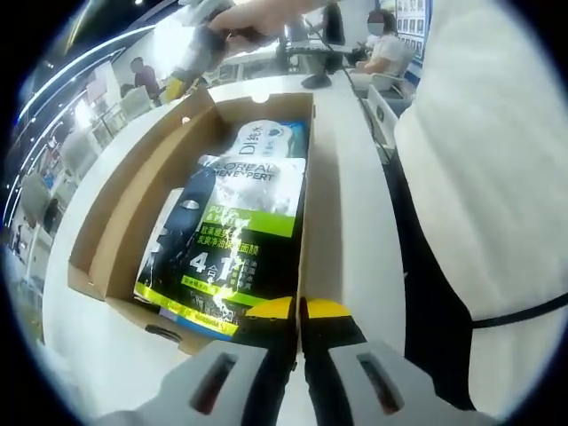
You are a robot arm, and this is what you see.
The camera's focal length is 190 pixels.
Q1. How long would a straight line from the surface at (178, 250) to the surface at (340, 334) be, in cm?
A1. 12.9 cm

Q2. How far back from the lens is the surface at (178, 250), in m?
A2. 0.127 m

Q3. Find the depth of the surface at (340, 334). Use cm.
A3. 6.8 cm

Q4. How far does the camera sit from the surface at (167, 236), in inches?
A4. 5.2 in

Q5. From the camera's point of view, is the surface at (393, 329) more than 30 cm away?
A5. No

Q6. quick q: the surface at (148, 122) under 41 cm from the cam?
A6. No

